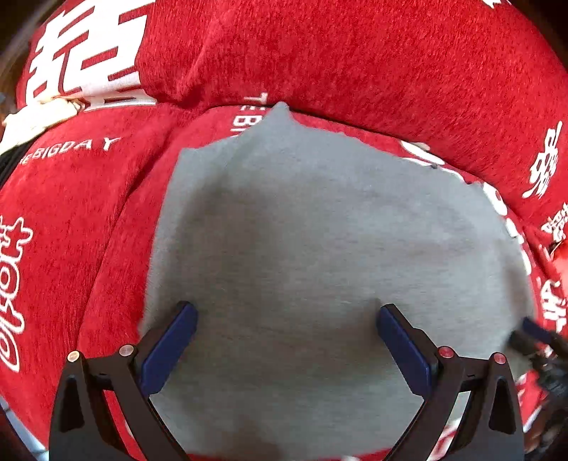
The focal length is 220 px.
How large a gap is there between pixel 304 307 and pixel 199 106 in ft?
1.033

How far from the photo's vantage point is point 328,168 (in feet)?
0.594

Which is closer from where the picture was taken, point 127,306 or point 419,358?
point 419,358

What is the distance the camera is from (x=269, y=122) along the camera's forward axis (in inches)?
7.26

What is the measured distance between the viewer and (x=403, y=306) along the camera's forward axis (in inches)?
4.75

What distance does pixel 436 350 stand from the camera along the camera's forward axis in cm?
6.3

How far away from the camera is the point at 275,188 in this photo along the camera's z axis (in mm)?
159

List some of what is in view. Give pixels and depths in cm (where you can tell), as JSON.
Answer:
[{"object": "red back cushion", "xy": [355, 60], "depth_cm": 17.0}, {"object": "red seat cushion", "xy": [71, 220]}, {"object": "pale cloth", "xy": [36, 117]}, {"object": "folded grey garment", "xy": [320, 241], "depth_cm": 14.3}]

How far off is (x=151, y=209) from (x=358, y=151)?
20.8 centimetres

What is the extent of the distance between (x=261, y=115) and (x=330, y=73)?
0.102m

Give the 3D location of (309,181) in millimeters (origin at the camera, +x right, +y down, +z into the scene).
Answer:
(19, -47, 169)

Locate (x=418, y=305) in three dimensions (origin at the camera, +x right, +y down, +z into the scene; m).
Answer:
(0.088, 0.043, 0.122)

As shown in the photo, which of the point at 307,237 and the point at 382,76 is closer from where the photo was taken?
the point at 307,237

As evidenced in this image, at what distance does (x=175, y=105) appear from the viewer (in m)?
0.265

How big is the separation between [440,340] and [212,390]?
0.464 feet

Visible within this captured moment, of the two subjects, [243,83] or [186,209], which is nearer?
[186,209]

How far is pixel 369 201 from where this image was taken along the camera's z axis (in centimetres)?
17.2

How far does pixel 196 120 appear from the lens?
0.251m
